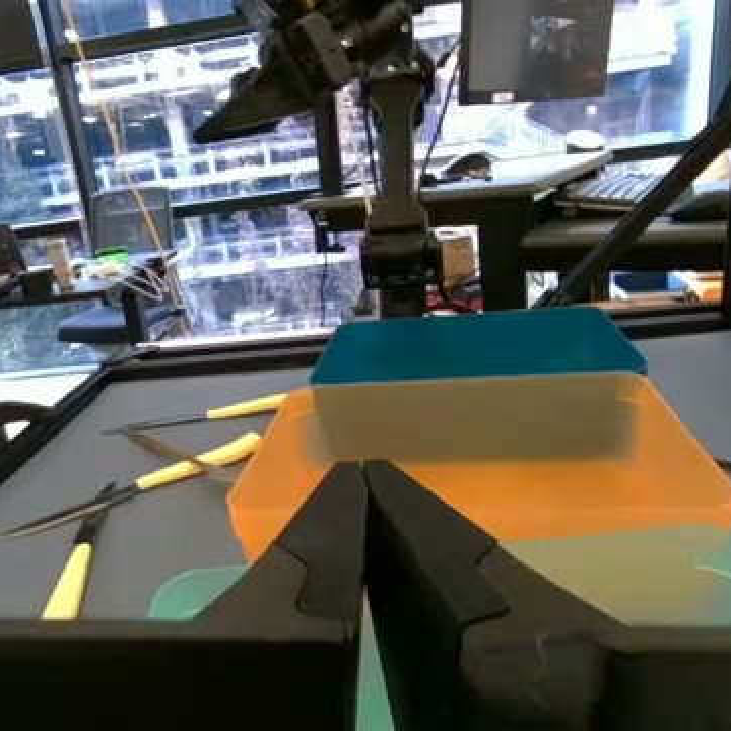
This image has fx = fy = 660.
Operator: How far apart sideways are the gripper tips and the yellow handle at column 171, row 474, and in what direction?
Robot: Approximately 11.3 centimeters to the left.
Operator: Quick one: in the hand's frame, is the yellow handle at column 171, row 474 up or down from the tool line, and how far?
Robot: Go 20.4 centimeters down.
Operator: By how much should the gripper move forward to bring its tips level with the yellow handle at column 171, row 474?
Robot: 37.7 centimeters.
